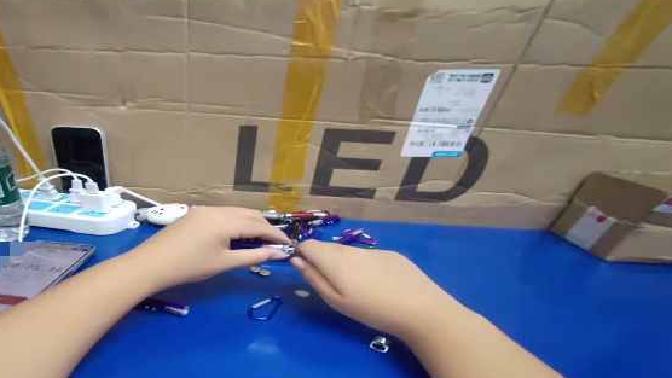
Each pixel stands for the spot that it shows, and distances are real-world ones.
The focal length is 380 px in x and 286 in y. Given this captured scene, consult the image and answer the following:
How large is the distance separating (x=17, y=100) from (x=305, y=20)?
368mm

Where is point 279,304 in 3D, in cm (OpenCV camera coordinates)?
(-4.5, 13.5, 32.9)

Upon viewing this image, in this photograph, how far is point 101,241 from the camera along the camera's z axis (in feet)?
1.354

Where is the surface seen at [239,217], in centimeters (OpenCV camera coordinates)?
(-7.3, 2.7, 29.4)

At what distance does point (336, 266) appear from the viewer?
0.300m

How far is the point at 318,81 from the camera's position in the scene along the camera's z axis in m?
0.508

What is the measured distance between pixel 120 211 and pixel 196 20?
29.8cm

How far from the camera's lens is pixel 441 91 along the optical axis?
54.3cm

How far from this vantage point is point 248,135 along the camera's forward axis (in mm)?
521

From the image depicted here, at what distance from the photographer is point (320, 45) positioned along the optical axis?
487 mm

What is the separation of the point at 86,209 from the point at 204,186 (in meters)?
0.176

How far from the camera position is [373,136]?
55.8cm

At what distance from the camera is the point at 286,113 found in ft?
1.703

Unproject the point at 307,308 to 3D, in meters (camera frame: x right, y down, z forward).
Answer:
(-0.021, 0.143, 0.338)

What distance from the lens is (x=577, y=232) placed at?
632 mm
